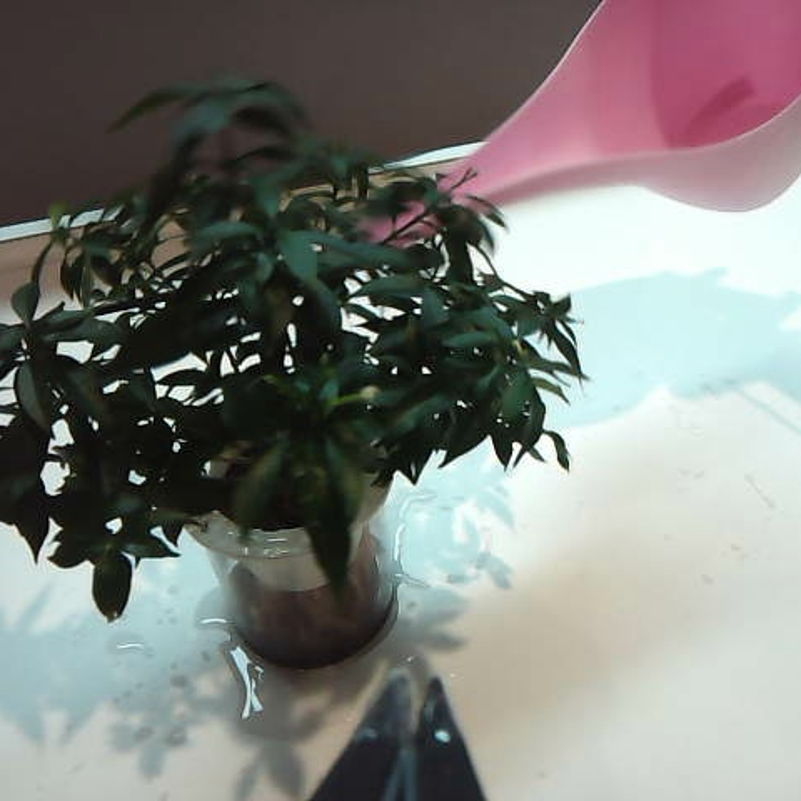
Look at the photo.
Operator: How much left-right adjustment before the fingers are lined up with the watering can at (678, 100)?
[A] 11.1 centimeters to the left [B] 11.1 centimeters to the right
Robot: B
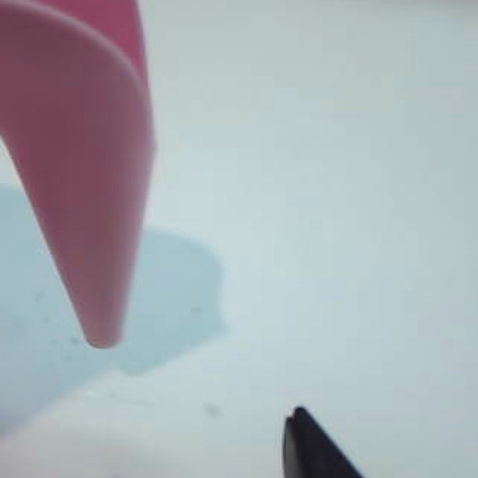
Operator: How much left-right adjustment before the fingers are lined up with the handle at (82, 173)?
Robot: 1.0 centimeters to the left
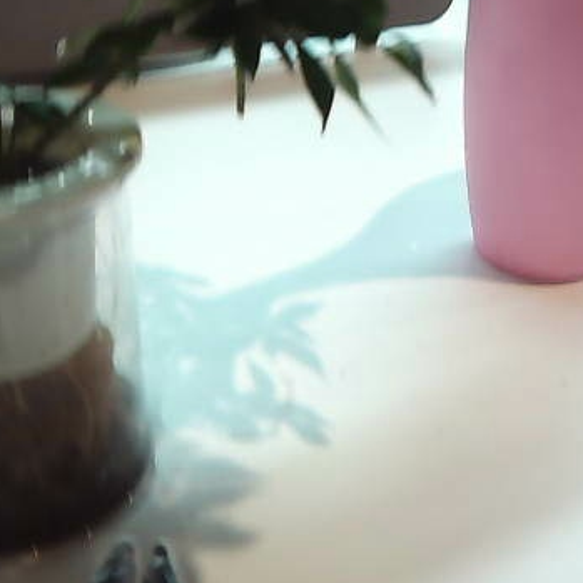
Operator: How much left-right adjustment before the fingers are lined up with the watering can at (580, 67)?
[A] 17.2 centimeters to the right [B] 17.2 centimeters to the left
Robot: A
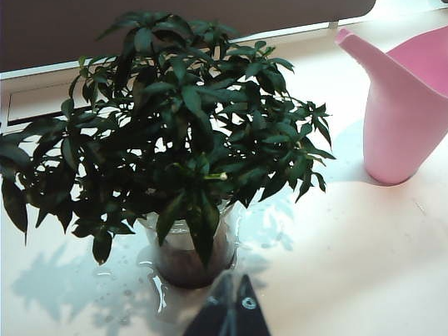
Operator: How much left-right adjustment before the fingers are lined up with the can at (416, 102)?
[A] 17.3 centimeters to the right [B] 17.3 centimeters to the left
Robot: A
